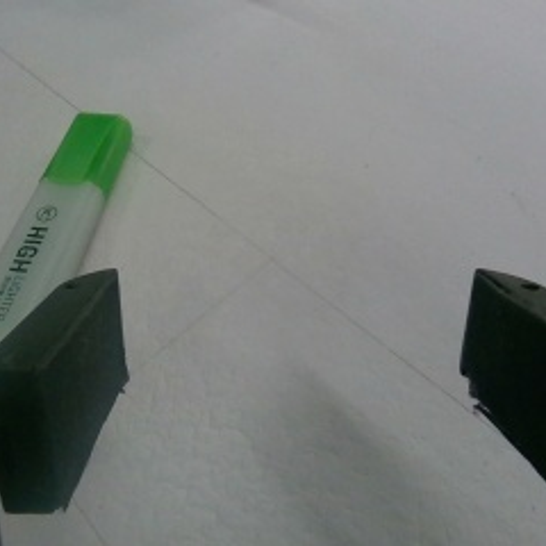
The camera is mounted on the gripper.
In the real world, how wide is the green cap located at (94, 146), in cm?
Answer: 2.3
